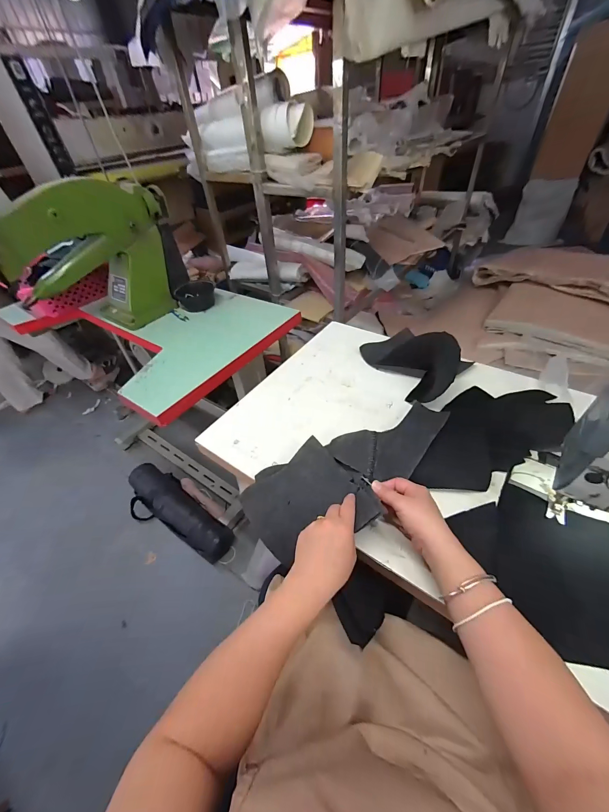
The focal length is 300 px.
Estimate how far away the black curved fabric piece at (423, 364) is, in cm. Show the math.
Edge pixels: (367, 343), (427, 402)
Actual span ≈ 18.5 cm
Apparent span = √((427 - 367)² + (402 - 343)²) = 84 px
Depth = focal length · actual span / apparent span = 300 · 18.5 / 84 = 66.1 cm
